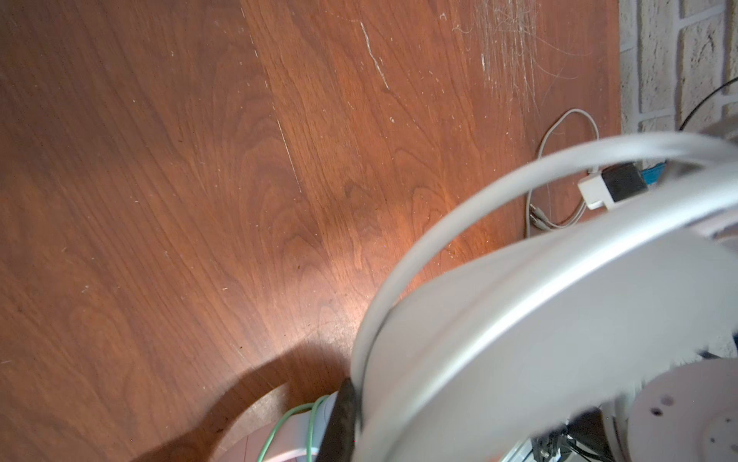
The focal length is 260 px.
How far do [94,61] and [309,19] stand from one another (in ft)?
0.46

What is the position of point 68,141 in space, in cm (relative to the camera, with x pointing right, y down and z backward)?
(-16.7, -5.2, -14.8)

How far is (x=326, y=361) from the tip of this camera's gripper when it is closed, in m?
0.16

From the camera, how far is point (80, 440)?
0.533ft

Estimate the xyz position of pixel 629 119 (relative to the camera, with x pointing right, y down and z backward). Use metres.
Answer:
(0.495, -0.206, -0.482)

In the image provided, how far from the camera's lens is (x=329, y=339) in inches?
9.33

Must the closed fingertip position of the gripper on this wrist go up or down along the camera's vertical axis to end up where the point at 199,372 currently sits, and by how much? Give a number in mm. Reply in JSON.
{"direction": "down", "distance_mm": 40}

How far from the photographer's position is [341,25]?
214mm

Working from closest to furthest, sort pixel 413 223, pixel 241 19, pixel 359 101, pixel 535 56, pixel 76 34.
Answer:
1. pixel 76 34
2. pixel 241 19
3. pixel 359 101
4. pixel 413 223
5. pixel 535 56

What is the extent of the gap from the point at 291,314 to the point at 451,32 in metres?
0.30

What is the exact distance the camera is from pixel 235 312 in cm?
19.8

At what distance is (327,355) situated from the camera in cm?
23.8

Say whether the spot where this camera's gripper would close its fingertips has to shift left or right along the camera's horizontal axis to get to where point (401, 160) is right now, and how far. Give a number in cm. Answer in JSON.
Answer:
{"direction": "right", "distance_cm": 3.8}

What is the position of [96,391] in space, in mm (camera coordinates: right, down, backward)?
(-168, 90, -164)

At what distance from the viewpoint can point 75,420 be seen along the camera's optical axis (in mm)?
160

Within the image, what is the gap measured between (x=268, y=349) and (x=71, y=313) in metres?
0.12

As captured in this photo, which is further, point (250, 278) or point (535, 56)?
point (535, 56)

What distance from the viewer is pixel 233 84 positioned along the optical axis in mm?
182

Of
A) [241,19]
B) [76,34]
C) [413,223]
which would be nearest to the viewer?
[76,34]

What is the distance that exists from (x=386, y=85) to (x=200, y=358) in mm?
259

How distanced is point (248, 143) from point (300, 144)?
38 millimetres

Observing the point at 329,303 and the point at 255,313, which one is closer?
the point at 255,313

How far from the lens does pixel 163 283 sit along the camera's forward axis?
0.573ft

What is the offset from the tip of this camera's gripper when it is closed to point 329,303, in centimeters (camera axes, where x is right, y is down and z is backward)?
(-2.9, 0.3, -13.9)

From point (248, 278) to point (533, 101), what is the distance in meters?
0.40

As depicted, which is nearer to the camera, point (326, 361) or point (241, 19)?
point (241, 19)

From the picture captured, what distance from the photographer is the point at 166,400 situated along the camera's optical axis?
18.2cm
